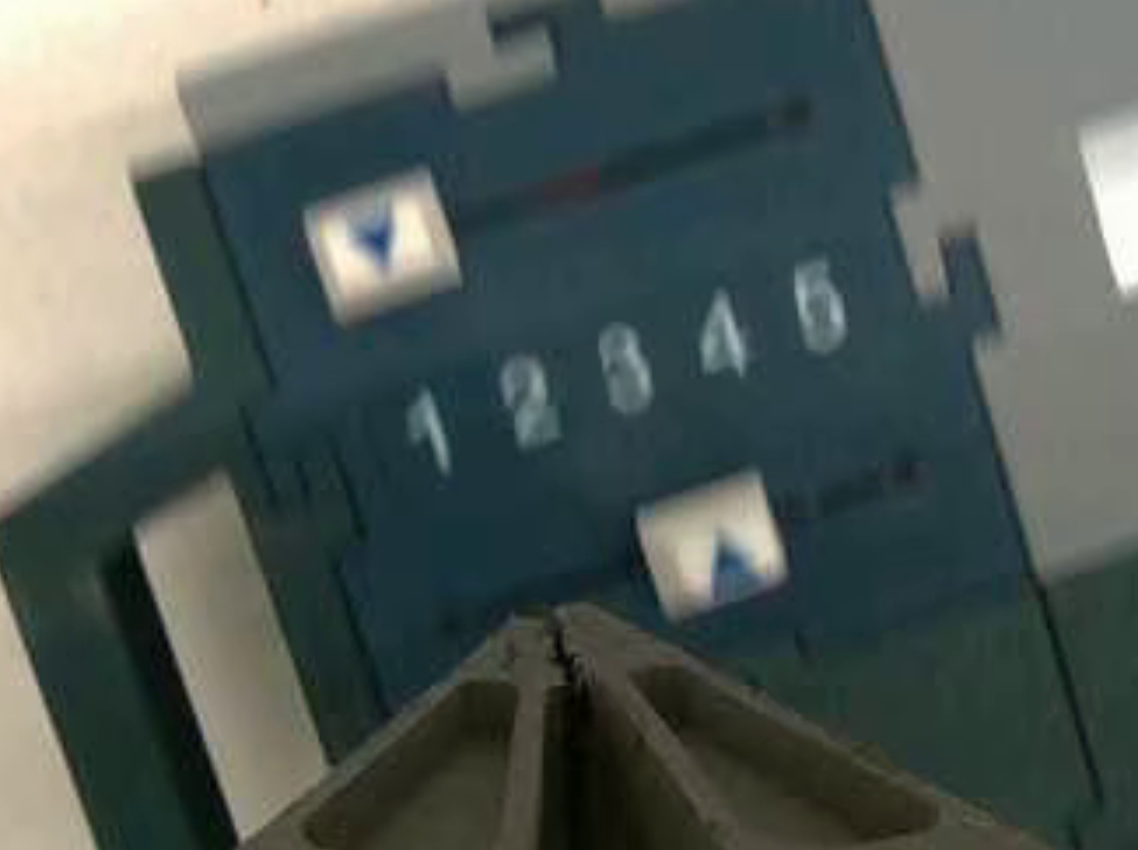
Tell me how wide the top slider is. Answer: 20 millimeters.
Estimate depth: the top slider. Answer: 222 millimeters.
